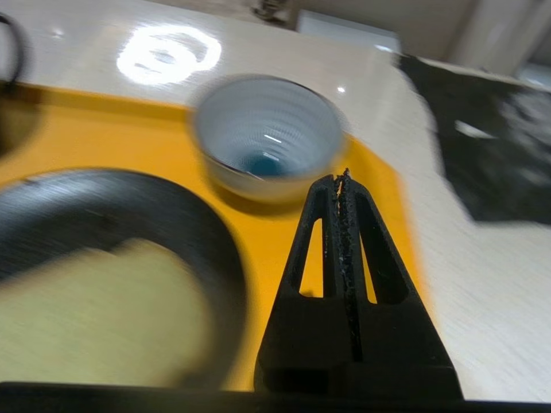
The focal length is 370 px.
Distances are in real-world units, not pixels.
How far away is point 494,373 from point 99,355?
24.8 centimetres

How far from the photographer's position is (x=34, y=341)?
0.194 meters

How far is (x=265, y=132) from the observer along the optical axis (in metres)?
0.316

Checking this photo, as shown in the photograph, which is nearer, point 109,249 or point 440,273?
point 109,249

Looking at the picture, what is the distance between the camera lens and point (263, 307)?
24.7 centimetres

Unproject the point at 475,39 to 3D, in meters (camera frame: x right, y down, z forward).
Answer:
(0.874, -0.733, 1.555)

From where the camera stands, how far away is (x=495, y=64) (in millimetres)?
1383

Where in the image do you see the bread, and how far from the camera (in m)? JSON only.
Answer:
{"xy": [75, 310], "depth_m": 0.207}

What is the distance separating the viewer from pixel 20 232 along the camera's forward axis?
9.70 inches

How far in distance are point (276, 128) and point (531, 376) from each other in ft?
0.875

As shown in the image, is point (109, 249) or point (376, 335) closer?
point (376, 335)

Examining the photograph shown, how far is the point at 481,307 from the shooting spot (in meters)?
0.272

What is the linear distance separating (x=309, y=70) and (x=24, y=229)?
0.326 meters

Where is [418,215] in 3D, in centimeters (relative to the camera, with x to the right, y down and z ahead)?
(12.6, 0.8, 31.9)

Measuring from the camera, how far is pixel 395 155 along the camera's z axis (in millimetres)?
363

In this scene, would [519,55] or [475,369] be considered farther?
[519,55]

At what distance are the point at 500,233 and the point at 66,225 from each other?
34.8 centimetres

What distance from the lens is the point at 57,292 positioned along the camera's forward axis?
21.3 cm

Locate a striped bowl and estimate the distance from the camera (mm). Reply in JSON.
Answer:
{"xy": [268, 134], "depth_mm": 317}
